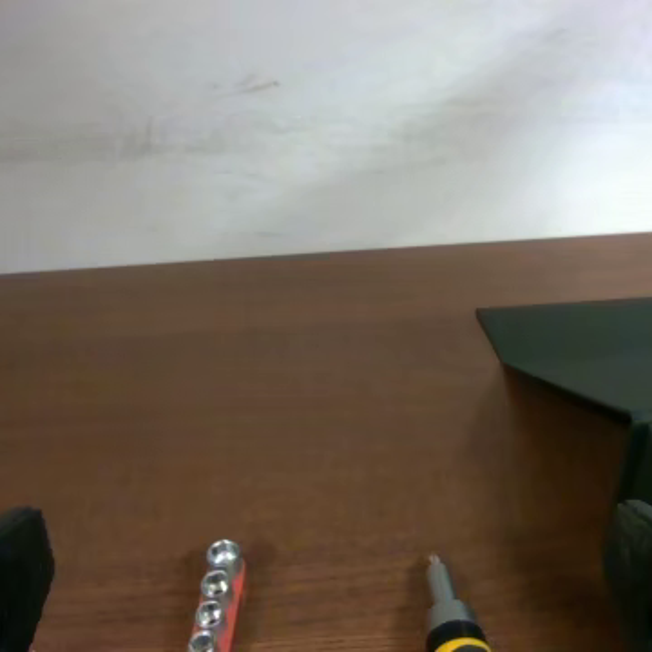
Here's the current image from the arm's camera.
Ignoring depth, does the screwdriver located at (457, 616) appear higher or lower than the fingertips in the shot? Lower
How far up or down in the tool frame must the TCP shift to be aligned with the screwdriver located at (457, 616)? Down 14.0 cm
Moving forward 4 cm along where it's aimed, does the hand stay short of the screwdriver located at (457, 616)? Yes
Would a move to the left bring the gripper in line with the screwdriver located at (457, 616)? No
